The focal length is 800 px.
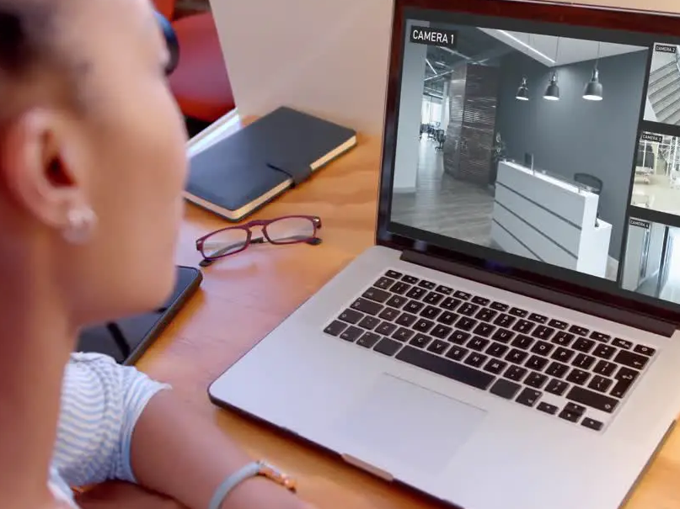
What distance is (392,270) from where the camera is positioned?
780mm

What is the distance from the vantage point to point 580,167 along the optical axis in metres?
0.69

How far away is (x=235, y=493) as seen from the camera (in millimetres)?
570

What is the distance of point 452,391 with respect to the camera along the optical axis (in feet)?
2.09

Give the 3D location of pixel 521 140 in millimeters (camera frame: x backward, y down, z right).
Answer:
(-719, -102, 163)

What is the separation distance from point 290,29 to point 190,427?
2.14ft

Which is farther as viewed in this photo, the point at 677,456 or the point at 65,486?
the point at 677,456

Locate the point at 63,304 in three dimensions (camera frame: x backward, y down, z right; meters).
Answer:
(-0.36, 0.02, -0.12)

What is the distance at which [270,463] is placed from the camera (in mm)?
615

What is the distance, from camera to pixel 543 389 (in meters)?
0.62

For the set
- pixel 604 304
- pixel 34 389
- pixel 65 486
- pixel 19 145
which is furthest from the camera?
pixel 604 304

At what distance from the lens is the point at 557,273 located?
709 millimetres

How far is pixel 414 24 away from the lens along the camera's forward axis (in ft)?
2.48

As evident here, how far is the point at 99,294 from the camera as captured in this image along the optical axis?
365 millimetres

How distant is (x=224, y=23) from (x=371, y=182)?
36cm

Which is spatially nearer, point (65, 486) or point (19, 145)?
point (19, 145)

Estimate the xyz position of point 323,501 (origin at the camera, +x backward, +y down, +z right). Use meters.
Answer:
(-0.58, 0.18, -0.01)

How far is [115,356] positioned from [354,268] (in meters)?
0.24

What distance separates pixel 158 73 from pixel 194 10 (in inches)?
92.9

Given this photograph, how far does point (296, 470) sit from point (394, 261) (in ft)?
0.85

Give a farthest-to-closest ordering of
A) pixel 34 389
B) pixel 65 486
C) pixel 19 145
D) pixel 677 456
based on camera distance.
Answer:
pixel 677 456 > pixel 65 486 > pixel 34 389 > pixel 19 145

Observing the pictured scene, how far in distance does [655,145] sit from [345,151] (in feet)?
1.59

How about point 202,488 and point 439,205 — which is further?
point 439,205
